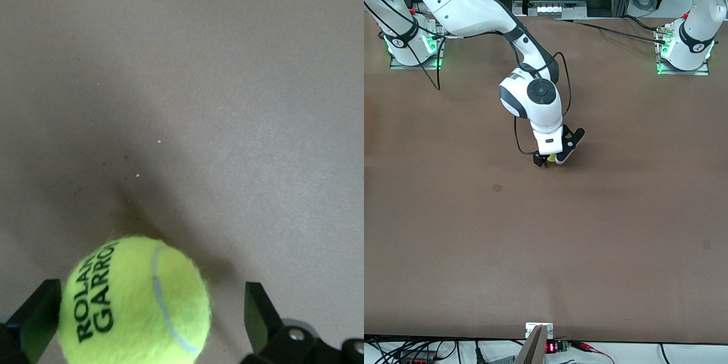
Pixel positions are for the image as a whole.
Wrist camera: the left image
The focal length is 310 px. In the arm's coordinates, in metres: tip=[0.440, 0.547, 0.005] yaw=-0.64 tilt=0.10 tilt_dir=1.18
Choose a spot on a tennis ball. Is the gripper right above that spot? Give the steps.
Tennis ball: at (135, 302)
Spot straight below the gripper: (156, 289)
Offset right in the picture ≈ -0.003 m
Offset up in the picture ≈ 0.016 m (as if seen from straight overhead; perspective puts the point's pixel below the landing spot)
Picture right, in the arm's axes = (cos(yaw), sin(yaw)) = (cos(-0.64), sin(-0.64)) = (0.802, -0.597)
Picture up, in the arm's axes = (-sin(yaw), cos(yaw)) = (0.597, 0.802)
Move = offset right * picture right + offset up * picture up = -0.003 * (0.802, -0.597) + 0.016 * (0.597, 0.802) = (0.007, 0.015) m
Goal = tip + move = (0.440, 0.547) + (0.007, 0.015) = (0.447, 0.562) m
Length of the move = sqrt(0.007^2 + 0.015^2) = 0.017 m
Lined up (within 0.02 m)? 0.017 < 0.02, so yes
